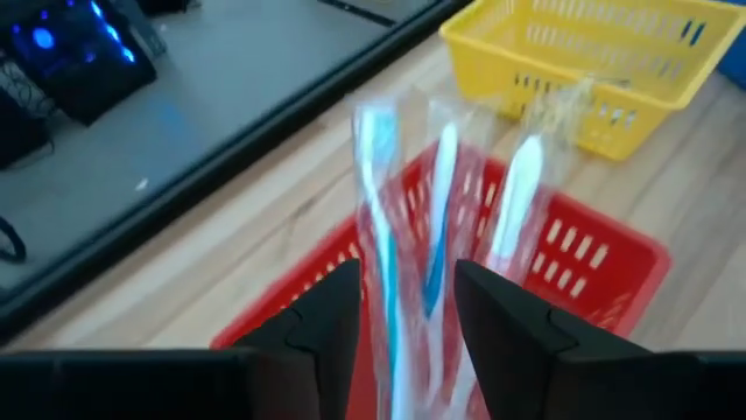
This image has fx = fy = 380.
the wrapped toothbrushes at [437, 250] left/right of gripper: right
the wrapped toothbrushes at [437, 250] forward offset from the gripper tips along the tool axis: 5.5 cm
